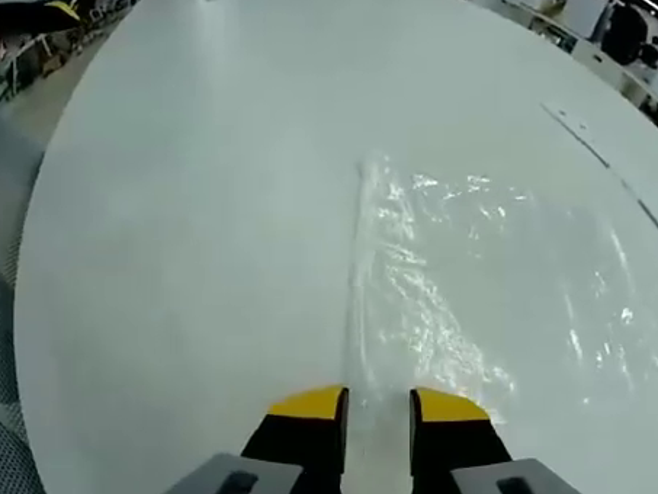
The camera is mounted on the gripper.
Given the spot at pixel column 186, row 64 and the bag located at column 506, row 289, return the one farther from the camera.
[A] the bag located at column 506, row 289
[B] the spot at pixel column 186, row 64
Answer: [B]
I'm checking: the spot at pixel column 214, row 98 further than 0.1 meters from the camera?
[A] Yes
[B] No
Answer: [A]
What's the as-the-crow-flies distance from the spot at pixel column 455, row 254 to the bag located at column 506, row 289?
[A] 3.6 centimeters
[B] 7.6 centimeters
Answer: [A]
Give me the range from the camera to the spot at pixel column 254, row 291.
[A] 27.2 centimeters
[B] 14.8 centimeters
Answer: [B]
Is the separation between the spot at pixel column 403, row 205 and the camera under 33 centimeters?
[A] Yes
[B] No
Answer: [A]
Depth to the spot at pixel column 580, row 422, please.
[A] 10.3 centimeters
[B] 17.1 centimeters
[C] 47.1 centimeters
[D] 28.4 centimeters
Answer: [A]
